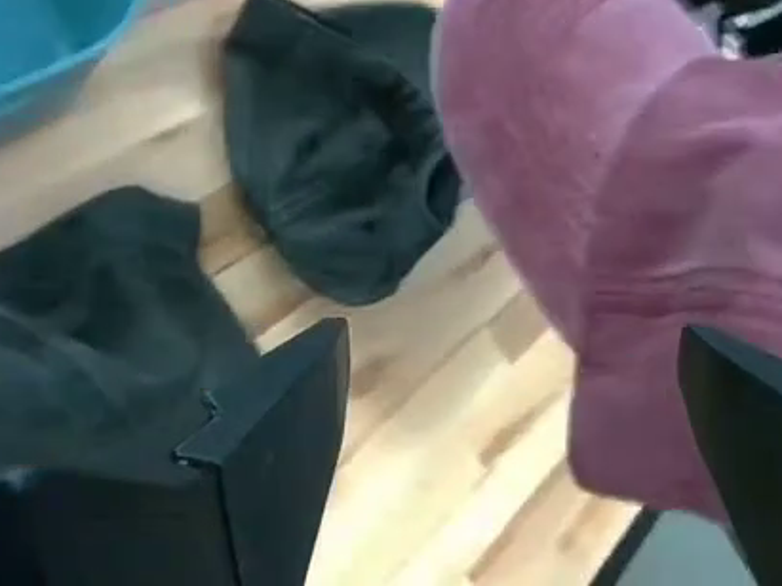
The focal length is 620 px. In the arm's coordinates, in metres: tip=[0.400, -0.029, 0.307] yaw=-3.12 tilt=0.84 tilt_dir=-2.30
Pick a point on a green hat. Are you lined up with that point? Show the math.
Green hat: pixel (37, 358)
Where the gripper would land if lowered straight down: (175, 380)
Offset right in the image ≈ -0.067 m
Offset up in the image ≈ 0.007 m
Image right, in the arm's axes = (cos(yaw), sin(yaw)) = (cos(-3.12), sin(-3.12)) = (-1.000, -0.022)
Image up, in the arm's axes = (-sin(yaw), cos(yaw)) = (0.022, -1.000)
Move = offset right * image right + offset up * image up = -0.067 * (-1.000, -0.022) + 0.007 * (0.022, -1.000) = (0.067, -0.006) m
New position = tip + move = (0.400, -0.029) + (0.067, -0.006) = (0.467, -0.035) m
Distance to move = sqrt(0.067^2 + (-0.006)^2) = 0.067 m
Lined up (within 0.02 m)? 0.067 >= 0.02, so no
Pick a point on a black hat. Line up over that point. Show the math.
Black hat: pixel (341, 168)
Where the gripper would land if lowered straight down: (175, 380)
Offset right in the image ≈ 0.086 m
Offset up in the image ≈ 0.139 m
Image right, in the arm's axes = (cos(yaw), sin(yaw)) = (cos(-3.12), sin(-3.12)) = (-1.000, -0.022)
Image up, in the arm's axes = (-sin(yaw), cos(yaw)) = (0.022, -1.000)
Move = offset right * image right + offset up * image up = 0.086 * (-1.000, -0.022) + 0.139 * (0.022, -1.000) = (-0.083, -0.141) m
New position = tip + move = (0.400, -0.029) + (-0.083, -0.141) = (0.317, -0.170) m
Distance to move = sqrt((-0.083)^2 + (-0.141)^2) = 0.164 m
Already lined up (within 0.02 m)? 0.164 >= 0.02, so no
